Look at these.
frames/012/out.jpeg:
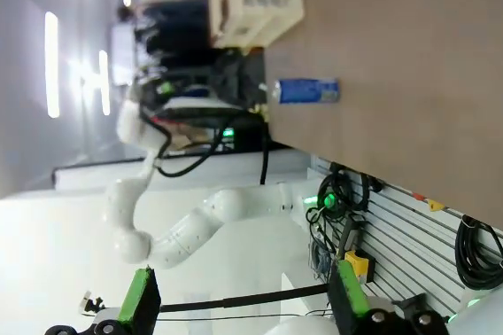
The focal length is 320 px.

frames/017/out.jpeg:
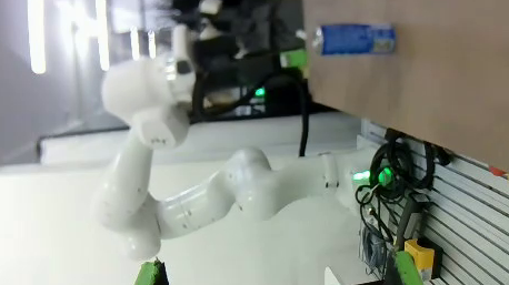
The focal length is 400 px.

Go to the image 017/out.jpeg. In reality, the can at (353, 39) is 48 mm wide.
